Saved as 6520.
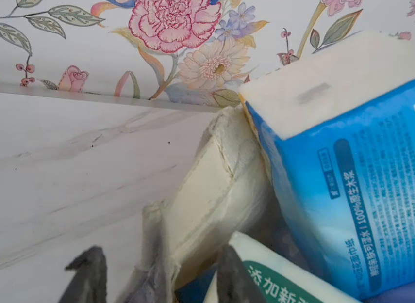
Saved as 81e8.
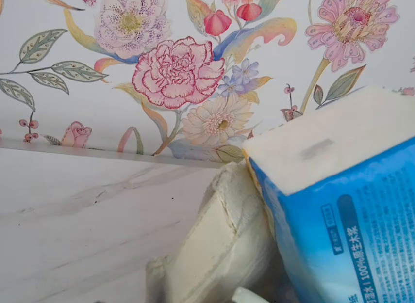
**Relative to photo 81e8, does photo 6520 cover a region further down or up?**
down

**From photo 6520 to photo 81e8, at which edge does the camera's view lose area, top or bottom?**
bottom

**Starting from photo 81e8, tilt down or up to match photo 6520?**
down

